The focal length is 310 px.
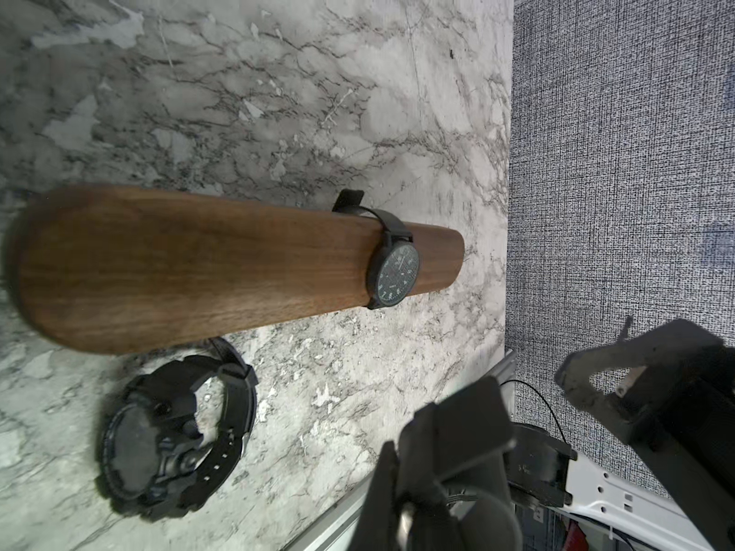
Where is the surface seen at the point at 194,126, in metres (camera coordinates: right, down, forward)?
(-0.094, -0.077, 0.182)

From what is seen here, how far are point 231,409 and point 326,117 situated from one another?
0.677 ft

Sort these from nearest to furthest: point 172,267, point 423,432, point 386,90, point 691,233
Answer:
point 423,432, point 172,267, point 386,90, point 691,233

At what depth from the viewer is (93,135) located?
153 mm

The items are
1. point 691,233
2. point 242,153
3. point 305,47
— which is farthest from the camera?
point 691,233

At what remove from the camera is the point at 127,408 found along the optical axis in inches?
5.90

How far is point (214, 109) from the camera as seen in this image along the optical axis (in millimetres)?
189

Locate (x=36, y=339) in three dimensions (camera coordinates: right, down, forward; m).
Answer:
(-0.138, 0.025, 0.143)

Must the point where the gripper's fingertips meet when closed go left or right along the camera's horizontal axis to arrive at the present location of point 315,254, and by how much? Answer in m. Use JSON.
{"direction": "left", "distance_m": 0.032}

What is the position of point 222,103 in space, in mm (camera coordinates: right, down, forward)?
(-84, -95, 192)

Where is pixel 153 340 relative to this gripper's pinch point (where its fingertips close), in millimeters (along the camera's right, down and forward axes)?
(-77, -33, 11)

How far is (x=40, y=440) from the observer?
145 millimetres

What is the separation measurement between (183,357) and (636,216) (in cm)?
69.4

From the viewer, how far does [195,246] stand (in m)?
0.105

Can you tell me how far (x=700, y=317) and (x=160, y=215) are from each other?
0.737 metres

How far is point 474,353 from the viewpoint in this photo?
50.1 centimetres

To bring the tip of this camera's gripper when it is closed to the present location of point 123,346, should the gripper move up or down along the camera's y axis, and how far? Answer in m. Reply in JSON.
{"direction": "up", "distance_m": 0.032}

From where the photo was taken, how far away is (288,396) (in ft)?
0.773

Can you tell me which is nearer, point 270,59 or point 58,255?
point 58,255

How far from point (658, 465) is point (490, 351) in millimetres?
442

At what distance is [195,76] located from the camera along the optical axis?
181mm

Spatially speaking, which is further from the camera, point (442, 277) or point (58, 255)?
point (442, 277)

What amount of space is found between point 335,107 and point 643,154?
576 millimetres

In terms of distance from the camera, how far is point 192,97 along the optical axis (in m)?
0.181

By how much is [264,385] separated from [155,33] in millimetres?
196

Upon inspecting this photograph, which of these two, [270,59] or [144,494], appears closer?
[144,494]

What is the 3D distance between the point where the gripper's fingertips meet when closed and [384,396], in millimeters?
237
